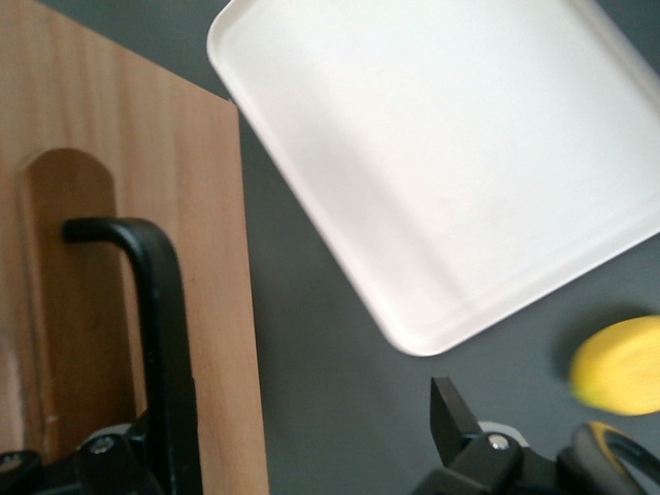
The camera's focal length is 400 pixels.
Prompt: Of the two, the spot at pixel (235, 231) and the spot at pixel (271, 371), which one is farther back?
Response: spot at pixel (271, 371)

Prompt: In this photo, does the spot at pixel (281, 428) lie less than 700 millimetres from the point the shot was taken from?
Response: Yes

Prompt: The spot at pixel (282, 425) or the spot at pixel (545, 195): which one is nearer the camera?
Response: spot at pixel (545, 195)

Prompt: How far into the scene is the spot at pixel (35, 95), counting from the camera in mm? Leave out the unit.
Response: 127

